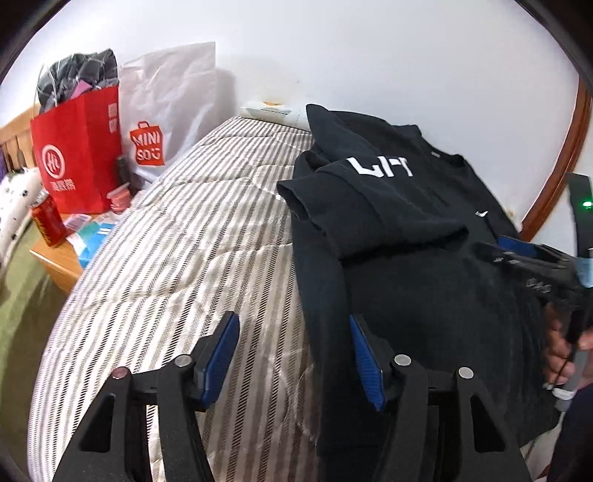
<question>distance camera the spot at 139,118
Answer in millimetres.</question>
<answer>303</answer>
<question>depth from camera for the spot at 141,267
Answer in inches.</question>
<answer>5.4</answer>
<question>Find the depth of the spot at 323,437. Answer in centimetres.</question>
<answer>9.0</answer>
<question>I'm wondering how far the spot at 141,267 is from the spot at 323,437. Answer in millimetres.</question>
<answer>159</answer>
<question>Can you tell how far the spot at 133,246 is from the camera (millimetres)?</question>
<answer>148</answer>
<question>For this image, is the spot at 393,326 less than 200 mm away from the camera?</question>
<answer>Yes.</answer>
